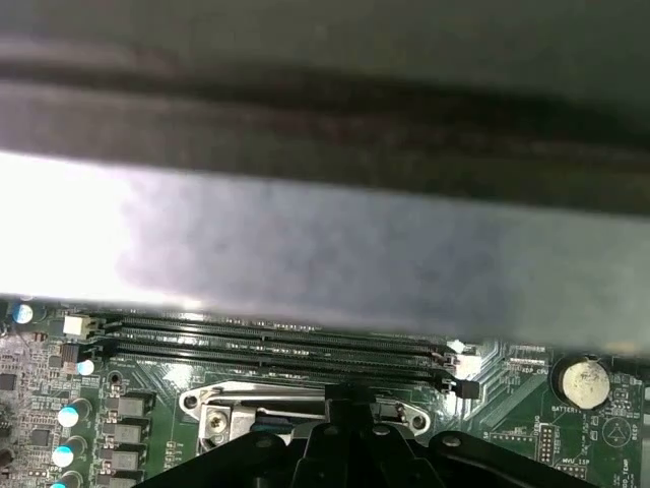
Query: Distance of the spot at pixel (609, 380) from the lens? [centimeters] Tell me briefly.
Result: The spot at pixel (609, 380) appears at a camera distance of 17.1 centimeters.
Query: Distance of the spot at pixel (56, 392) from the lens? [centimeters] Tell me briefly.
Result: The spot at pixel (56, 392) appears at a camera distance of 16.4 centimeters.
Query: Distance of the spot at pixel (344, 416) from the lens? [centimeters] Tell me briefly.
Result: The spot at pixel (344, 416) appears at a camera distance of 12.7 centimeters.
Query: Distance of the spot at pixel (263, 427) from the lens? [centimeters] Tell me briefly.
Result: The spot at pixel (263, 427) appears at a camera distance of 15.7 centimeters.
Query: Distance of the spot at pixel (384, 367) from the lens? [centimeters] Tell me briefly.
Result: The spot at pixel (384, 367) appears at a camera distance of 16.7 centimeters.
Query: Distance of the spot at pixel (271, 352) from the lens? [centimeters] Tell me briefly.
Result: The spot at pixel (271, 352) appears at a camera distance of 16.7 centimeters.
